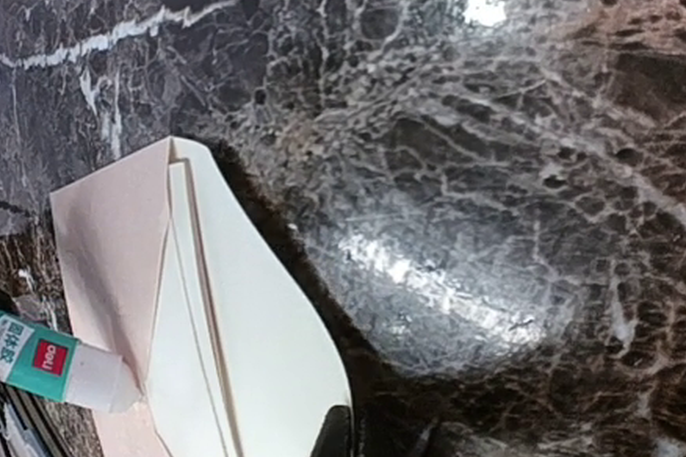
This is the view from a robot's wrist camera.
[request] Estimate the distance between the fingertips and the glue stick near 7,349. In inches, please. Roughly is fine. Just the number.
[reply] 5
